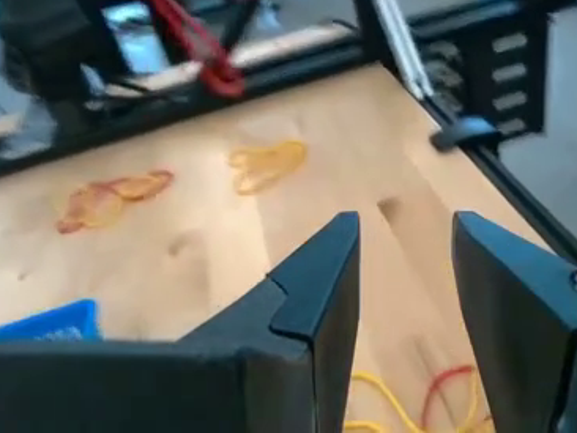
How far is the blue basket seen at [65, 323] from my fingertips, in millimeters? No need to be exact.
Close to 279 millimeters.

